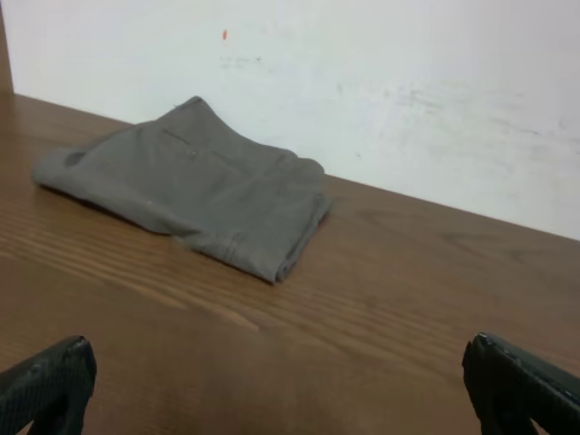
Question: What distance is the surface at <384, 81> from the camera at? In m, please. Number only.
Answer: 0.532

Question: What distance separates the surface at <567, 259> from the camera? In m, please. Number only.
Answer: 0.547

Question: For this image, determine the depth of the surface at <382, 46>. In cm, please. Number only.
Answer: 51.2

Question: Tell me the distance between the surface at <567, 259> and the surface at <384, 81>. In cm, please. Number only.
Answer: 35.2

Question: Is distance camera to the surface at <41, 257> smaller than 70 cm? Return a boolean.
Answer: true

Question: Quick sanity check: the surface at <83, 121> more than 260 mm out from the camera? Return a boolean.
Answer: true

